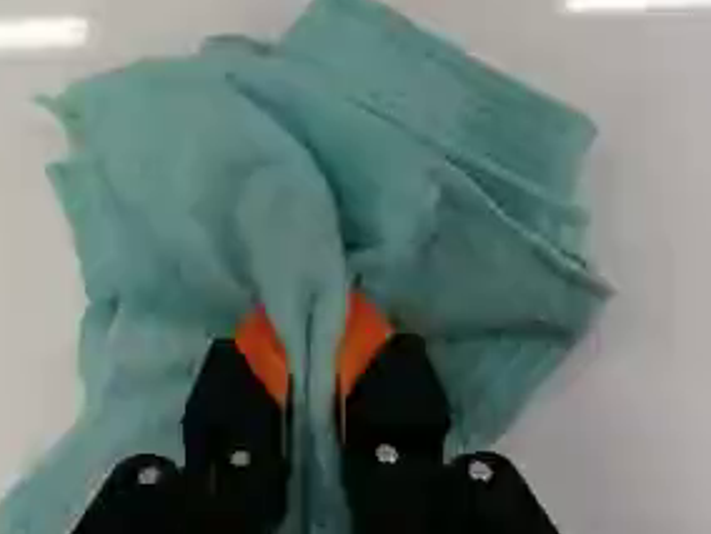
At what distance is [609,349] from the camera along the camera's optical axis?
0.215 meters

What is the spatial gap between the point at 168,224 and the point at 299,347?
0.063 m

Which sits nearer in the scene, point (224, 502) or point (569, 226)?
point (224, 502)

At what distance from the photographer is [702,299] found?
0.214 m

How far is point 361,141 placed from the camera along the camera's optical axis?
17.0cm

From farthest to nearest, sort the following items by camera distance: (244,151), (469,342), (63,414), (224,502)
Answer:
1. (63,414)
2. (469,342)
3. (244,151)
4. (224,502)

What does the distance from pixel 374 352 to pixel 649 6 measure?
16.9cm

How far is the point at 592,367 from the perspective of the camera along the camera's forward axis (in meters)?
0.215

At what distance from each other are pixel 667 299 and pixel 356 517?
14.5cm

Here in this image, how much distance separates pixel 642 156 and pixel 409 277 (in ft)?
0.330

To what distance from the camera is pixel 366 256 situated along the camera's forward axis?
171 millimetres

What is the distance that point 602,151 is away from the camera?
0.707 feet

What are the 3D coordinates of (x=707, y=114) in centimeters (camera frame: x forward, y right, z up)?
(21.5, 12.3, 5.4)

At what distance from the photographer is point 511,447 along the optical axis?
0.215 meters

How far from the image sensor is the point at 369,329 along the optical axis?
149 mm

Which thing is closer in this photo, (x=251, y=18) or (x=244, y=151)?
(x=244, y=151)

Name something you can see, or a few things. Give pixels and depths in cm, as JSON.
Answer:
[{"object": "towel", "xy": [211, 181], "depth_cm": 17.0}]

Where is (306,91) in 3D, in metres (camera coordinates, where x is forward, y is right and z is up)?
(0.170, -0.014, 0.051)
